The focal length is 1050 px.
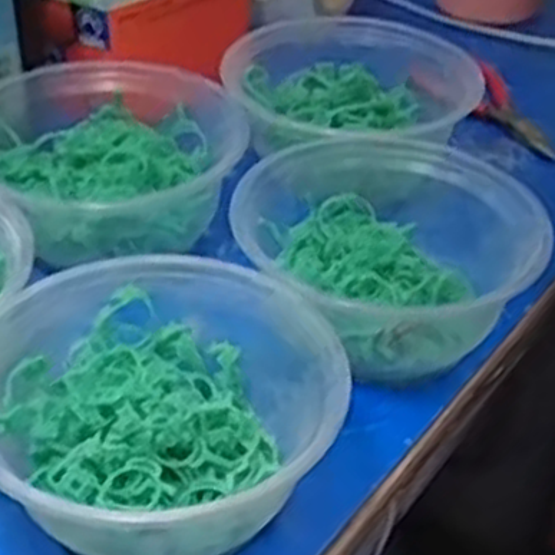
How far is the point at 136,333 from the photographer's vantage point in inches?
16.54

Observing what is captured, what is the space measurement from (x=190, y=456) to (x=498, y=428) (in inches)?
31.48

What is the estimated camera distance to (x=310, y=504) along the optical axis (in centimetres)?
40.4

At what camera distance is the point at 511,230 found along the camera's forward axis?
0.48 metres

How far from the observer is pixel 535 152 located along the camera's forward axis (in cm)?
62.3

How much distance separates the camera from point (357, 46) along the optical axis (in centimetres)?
62.6

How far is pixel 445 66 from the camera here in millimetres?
591

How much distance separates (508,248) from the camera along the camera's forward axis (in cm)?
47.3

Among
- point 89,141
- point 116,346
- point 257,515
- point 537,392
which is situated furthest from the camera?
point 537,392

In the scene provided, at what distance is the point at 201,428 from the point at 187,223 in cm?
15.3

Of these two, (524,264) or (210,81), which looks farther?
(210,81)

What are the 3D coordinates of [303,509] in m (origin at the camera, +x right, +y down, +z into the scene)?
(0.010, 0.090, 0.401)

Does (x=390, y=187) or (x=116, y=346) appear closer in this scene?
(x=116, y=346)

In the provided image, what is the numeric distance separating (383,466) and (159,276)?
120mm

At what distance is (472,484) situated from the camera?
116.6 cm

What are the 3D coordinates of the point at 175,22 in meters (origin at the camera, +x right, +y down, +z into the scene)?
(-0.054, -0.136, 0.579)

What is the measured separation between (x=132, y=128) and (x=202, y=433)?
192mm

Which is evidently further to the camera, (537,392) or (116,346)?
(537,392)

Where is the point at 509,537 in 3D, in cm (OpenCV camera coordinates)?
(26.5, 29.6, 117.6)

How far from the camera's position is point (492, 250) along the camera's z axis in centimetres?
48.4

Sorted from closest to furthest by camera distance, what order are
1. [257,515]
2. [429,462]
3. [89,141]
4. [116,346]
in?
[257,515] < [116,346] < [429,462] < [89,141]

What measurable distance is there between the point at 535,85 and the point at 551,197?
0.10 meters

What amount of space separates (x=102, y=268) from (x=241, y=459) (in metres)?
0.10
